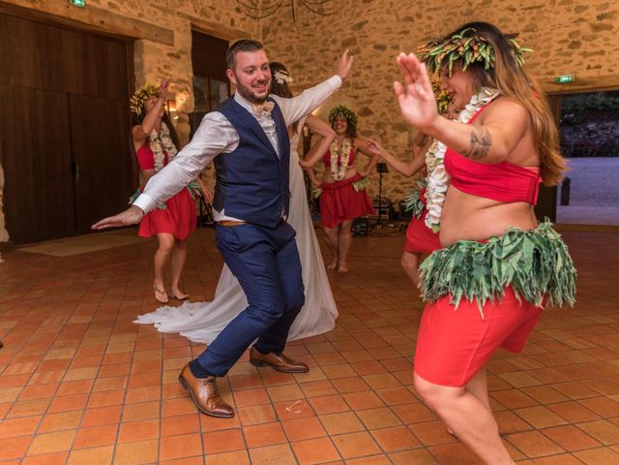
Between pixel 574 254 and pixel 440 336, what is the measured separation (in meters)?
6.04

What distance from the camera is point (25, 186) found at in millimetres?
7836

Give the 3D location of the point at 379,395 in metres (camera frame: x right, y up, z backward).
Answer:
(0.36, -0.84, -2.84)

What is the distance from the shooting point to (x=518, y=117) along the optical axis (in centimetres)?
162

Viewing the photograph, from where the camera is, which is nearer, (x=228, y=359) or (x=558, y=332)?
(x=228, y=359)

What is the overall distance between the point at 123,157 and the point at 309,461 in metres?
8.00

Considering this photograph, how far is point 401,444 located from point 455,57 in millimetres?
1580

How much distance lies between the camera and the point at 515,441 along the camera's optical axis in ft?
7.76

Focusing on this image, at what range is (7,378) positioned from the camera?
311cm

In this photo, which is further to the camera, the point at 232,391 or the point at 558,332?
the point at 558,332

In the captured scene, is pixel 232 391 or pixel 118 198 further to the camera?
pixel 118 198

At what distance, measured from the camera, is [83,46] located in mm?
8508

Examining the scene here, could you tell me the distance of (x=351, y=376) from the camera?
3.11m

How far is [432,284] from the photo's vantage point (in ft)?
6.00

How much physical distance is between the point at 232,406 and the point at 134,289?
277cm

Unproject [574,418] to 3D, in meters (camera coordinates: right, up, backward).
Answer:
(1.24, -0.87, -2.57)

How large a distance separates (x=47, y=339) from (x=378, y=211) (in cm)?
719

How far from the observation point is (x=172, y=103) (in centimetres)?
967

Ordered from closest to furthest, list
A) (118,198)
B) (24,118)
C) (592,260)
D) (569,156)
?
1. (592,260)
2. (24,118)
3. (118,198)
4. (569,156)

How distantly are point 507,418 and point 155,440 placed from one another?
5.30 feet

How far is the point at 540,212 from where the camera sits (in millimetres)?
9680

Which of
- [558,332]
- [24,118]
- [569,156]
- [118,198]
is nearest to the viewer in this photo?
[558,332]

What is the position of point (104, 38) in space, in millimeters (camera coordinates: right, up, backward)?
(-3280, 3110, -8805)
